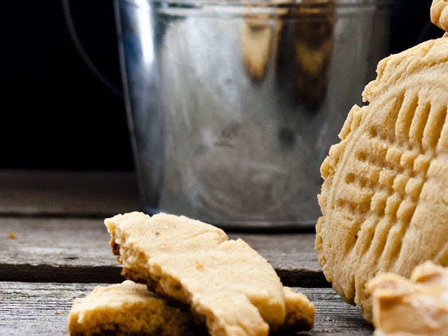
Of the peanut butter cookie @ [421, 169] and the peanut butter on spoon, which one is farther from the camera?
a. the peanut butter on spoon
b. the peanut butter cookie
b
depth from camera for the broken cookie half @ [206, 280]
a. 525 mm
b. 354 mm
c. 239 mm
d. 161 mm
b
